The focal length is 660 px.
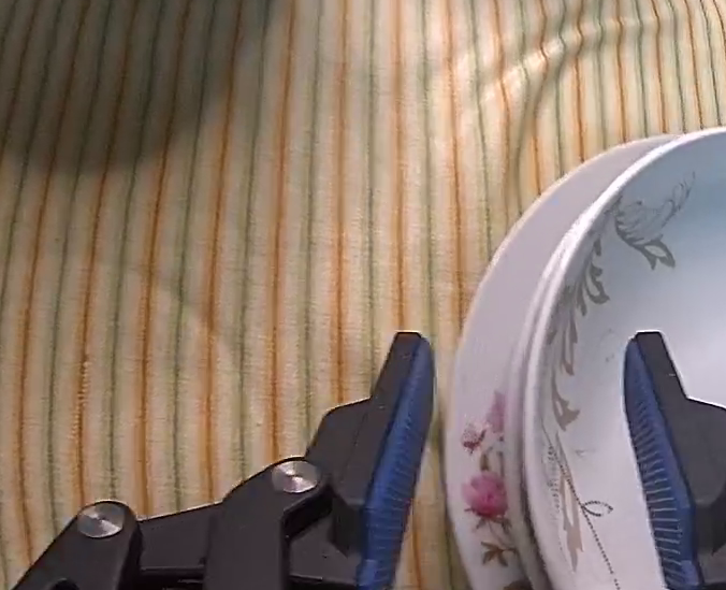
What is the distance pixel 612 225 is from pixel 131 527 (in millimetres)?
133

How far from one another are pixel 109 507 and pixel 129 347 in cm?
10.0

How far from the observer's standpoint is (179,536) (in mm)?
82

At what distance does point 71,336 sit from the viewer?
17.3 centimetres

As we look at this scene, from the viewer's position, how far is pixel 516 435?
5.50 inches

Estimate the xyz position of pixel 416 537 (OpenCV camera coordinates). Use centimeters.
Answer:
(1.2, 6.8, 17.6)

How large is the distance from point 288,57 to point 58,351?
0.369ft

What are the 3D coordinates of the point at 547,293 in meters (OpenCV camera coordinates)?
(0.040, 0.000, 0.143)

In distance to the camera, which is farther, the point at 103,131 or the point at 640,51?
the point at 640,51

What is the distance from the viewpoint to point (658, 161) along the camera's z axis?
0.156 m

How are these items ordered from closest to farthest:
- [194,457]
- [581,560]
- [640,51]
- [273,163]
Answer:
[581,560]
[194,457]
[273,163]
[640,51]

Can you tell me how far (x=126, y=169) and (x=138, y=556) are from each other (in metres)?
0.133

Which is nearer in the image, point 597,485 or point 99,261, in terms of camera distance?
point 597,485

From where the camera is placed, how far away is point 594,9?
0.745 feet

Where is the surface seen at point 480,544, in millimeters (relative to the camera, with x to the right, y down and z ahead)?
(26, 62, 153)

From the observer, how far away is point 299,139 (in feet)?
0.644

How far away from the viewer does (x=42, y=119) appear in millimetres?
183

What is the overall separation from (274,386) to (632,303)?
10.1cm

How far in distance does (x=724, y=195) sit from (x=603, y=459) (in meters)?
0.087

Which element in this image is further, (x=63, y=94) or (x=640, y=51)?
(x=640, y=51)

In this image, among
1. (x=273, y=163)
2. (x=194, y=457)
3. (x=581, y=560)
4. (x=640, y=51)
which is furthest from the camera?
(x=640, y=51)

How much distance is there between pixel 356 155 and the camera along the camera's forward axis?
19.8 centimetres

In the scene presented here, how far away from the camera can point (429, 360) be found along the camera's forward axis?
11.5 cm
